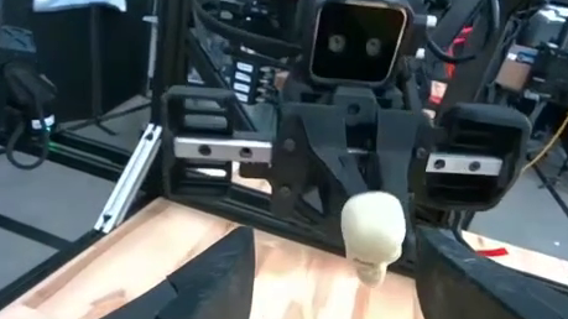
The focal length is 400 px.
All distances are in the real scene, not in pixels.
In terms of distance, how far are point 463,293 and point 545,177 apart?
171.87 inches

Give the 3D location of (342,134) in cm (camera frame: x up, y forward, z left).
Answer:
(1.1, 18.0, -2.6)

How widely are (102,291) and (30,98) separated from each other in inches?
13.24

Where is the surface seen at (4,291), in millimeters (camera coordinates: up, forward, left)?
(-125, 384, 264)

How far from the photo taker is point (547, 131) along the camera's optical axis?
3549mm

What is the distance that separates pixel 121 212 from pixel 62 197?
1707 millimetres

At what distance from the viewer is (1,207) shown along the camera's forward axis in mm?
1824

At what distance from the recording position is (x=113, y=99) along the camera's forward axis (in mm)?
3211

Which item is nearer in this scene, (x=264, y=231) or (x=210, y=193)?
(x=210, y=193)

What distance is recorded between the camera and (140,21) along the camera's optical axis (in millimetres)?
3160

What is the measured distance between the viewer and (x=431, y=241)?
0.09 m

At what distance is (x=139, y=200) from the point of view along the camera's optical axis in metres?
0.57

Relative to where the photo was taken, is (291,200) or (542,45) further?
(542,45)

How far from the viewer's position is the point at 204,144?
0.20m

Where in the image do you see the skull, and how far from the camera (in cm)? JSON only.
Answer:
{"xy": [371, 226], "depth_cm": 13.0}

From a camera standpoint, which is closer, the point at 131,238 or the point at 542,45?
the point at 131,238

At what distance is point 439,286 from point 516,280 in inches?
0.72

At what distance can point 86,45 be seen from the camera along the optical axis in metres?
2.89
